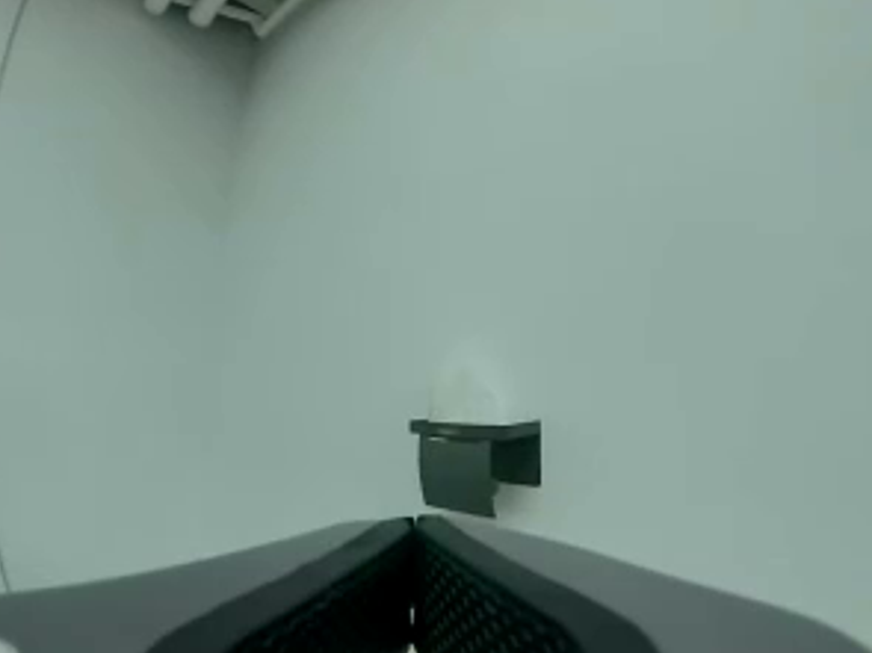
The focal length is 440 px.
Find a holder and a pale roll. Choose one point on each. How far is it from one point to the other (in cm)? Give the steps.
Holder: pixel (474, 459), depth ≈ 67.0 cm
Pale roll: pixel (474, 391), depth ≈ 80.6 cm
Offset across the image ≈ 8.3 cm
Depth offset = 80.6 - 67.0 = 13.6 cm
Straight-line distance = sqrt(offset across the image^2 + depth offset^2) = sqrt(8.3^2 + 13.6^2) = 15.9 cm
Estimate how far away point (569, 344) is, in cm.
70.5
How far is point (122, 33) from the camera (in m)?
1.415
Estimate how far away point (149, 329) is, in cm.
141.4
